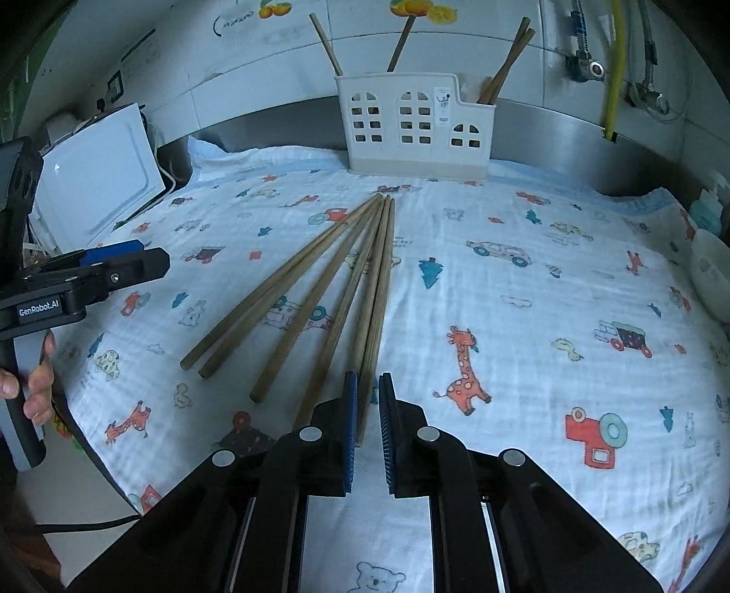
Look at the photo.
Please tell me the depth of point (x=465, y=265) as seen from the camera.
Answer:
Roughly 19.8 cm from the viewpoint.
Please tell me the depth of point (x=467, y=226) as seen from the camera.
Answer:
Roughly 23.5 cm from the viewpoint.
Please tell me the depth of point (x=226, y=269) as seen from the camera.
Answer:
Roughly 22.8 cm from the viewpoint.
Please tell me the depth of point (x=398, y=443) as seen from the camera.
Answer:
Roughly 7.3 cm from the viewpoint.
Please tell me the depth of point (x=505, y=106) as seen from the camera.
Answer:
Roughly 29.1 cm from the viewpoint.
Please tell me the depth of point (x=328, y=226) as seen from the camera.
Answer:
Roughly 25.6 cm from the viewpoint.
